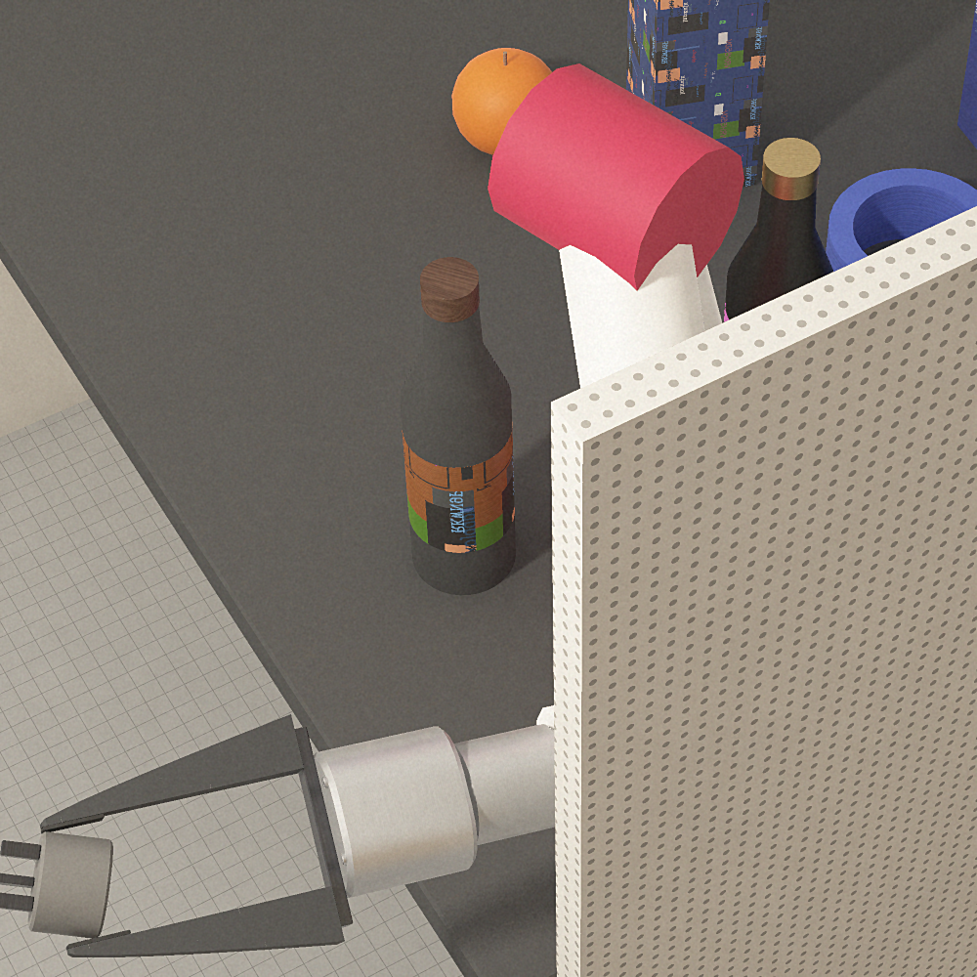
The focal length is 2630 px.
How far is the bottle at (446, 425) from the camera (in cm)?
141.2
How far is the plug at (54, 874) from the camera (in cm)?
110.5
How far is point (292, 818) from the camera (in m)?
2.296
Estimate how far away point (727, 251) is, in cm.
166.9
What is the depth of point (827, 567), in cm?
99.8
